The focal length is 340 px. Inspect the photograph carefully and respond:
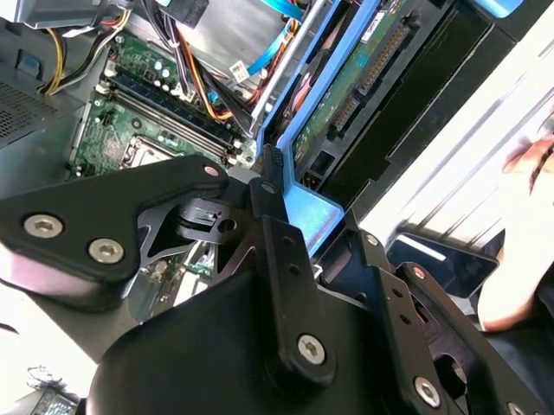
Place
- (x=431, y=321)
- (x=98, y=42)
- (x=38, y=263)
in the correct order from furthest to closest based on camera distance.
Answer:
(x=98, y=42), (x=431, y=321), (x=38, y=263)

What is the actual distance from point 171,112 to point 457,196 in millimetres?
357

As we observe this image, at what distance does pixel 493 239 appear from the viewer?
463mm

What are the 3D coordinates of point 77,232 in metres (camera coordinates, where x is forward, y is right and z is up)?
(0.067, -0.039, -0.005)

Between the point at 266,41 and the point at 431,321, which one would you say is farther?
the point at 266,41

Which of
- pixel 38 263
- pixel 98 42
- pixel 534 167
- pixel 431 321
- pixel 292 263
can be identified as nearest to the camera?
pixel 38 263

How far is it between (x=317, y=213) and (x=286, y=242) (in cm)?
4.2

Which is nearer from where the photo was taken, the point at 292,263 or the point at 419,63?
the point at 292,263

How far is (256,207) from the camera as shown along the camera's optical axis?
102mm

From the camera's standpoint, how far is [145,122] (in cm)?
37.5

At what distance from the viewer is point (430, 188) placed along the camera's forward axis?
42.7cm

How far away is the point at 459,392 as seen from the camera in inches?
3.61

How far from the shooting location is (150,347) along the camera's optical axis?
56 millimetres

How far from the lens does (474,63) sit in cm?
19.1

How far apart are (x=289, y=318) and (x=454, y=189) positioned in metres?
0.42

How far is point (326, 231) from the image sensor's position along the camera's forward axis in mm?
133

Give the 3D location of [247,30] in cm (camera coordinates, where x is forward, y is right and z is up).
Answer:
(34.2, -2.9, 17.6)

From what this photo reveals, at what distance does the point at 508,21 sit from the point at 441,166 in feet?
0.81

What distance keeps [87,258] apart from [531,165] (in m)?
0.44

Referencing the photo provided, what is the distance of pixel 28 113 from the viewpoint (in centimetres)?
31.2

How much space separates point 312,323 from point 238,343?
1.5cm

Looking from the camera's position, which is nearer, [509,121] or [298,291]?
[298,291]

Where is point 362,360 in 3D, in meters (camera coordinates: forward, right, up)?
(0.075, 0.019, -0.034)
